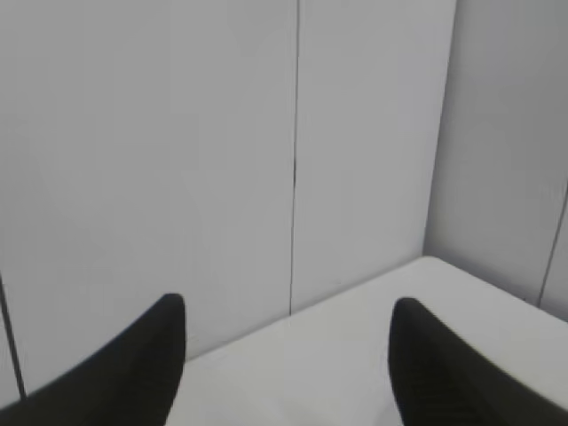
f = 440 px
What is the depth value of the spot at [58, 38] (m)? 0.420
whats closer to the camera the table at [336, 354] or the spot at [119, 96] spot at [119, 96]
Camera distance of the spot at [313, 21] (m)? 0.605
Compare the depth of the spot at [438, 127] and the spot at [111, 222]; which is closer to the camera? spot at [111, 222]
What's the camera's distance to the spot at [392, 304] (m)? 0.805
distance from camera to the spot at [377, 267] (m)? 0.899
